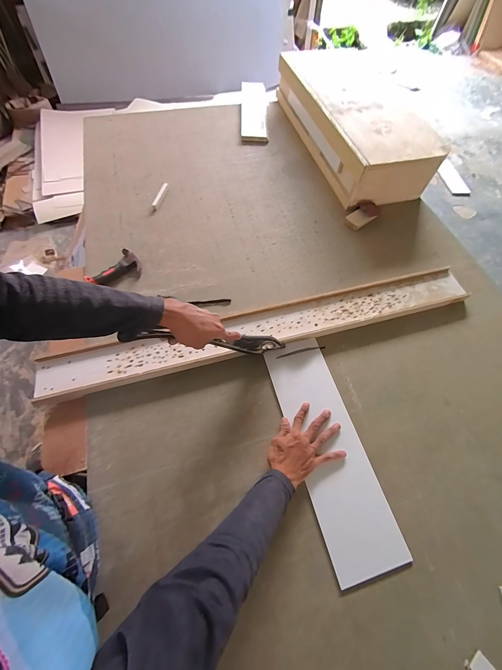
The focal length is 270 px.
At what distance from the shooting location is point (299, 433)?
566mm

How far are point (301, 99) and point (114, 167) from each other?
805 mm

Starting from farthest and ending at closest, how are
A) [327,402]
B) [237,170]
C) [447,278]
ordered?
[237,170]
[447,278]
[327,402]

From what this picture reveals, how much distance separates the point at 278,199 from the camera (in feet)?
3.16

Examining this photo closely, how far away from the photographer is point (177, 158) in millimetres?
1031

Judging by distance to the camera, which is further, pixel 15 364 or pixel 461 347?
pixel 15 364

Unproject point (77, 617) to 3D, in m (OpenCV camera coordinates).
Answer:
(-0.170, 0.277, 0.260)

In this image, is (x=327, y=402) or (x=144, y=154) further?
(x=144, y=154)

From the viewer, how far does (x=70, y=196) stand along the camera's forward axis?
1914 millimetres

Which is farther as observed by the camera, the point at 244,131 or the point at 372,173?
the point at 244,131

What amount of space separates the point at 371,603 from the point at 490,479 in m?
0.36

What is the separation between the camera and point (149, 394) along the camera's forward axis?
63.0cm

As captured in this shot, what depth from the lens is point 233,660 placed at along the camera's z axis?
42.9cm

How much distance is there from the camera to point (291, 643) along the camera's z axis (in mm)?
440

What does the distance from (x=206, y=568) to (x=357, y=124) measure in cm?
126.0

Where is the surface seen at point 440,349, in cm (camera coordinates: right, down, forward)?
(51.0, 3.9, 71.4)

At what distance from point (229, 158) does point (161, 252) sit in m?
0.52

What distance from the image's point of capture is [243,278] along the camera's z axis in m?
0.80

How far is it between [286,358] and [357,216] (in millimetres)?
595

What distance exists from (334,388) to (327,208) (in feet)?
2.19

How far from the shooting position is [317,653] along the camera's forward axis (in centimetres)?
44.1

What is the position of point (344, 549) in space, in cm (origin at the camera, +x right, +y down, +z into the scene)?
(17.8, 40.8, 50.6)

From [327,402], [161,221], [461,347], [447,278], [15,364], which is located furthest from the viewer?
[15,364]
